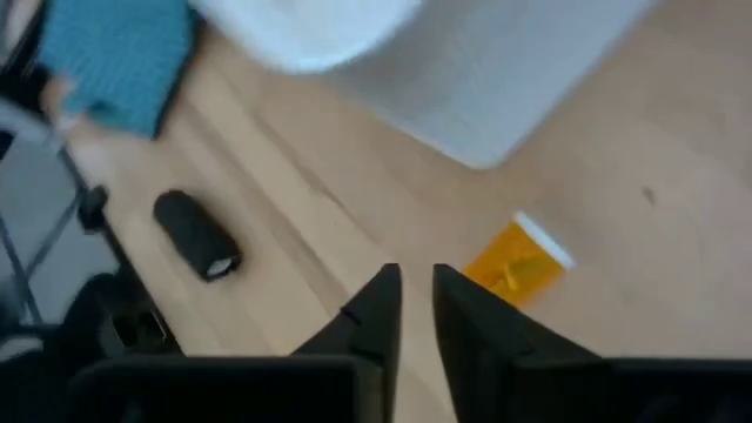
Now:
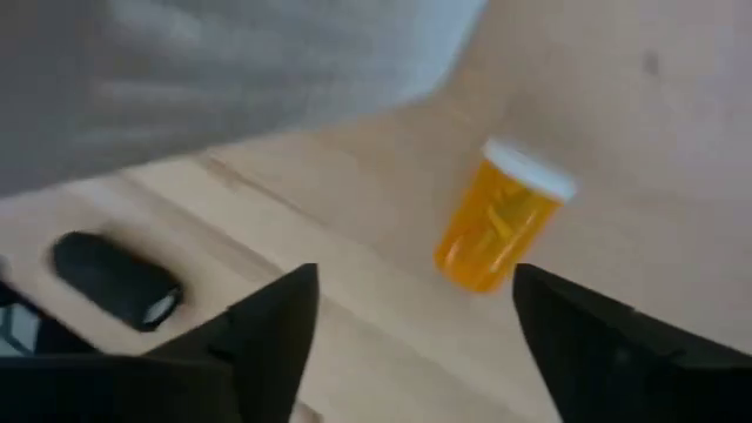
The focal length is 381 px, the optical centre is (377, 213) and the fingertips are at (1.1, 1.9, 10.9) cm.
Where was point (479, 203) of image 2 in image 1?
[500, 253]
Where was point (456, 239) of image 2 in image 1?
[474, 277]
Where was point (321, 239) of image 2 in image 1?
[368, 250]
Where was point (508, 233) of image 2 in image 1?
[516, 287]
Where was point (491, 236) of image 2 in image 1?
[503, 285]
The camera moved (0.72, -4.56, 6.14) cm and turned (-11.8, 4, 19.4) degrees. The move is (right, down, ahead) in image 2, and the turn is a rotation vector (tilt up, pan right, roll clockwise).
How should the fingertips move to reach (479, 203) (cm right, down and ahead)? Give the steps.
Same point in image 1: (500, 253)
Lens distortion: small
Without the rotation = (500, 253) rotated by (11.8, -4, -19.4) degrees = (466, 137)
Shift in y = 137 - 203 = -66 px
Pixels from centre = 137 - 213 = -76 px
Depth = (focal length * move down - pixels from centre * move ahead) / shift = (381 * (-4.56) - (-76) * 6.14) / (-66) = (-1737.36 - (-466.64)) / (-66) = -1270.72 / (-66) = 19.3 cm
Right of the camera = (x - centre x) * depth / focal length = (479 - 377) * 19.3 / 381 = 5.2 cm
Down from the camera = (y - centre y) * depth / focal length = (203 - 213) * 19.3 / 381 = -0.5 cm
Offset = (right, down, depth) - fingertips = (5.2, -0.5, 19.3) - (1.1, 1.9, 10.9) = (4.1, -2.4, 8.4) cm
Would closing now pinch that exact spot? no
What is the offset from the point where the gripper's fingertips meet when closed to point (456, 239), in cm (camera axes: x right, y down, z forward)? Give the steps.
Same point in image 1: (474, 277)
Lens distortion: small
Without the rotation = (474, 277) rotated by (11.8, -4, -19.4) degrees = (448, 168)
Shift in y = 168 - 239 = -71 px
Pixels from centre = 168 - 213 = -45 px
Depth = (focal length * move down - pixels from centre * move ahead) / shift = (381 * (-4.56) - (-45) * 6.14) / (-71) = (-1737.36 - (-276.3)) / (-71) = -1461.06 / (-71) = 20.6 cm
Right of the camera = (x - centre x) * depth / focal length = (456 - 377) * 20.6 / 381 = 4.3 cm
Down from the camera = (y - centre y) * depth / focal length = (239 - 213) * 20.6 / 381 = 1.4 cm
Offset = (right, down, depth) - fingertips = (4.3, 1.4, 20.6) - (1.1, 1.9, 10.9) = (3.2, -0.5, 9.7) cm
Would closing now pinch that exact spot? no
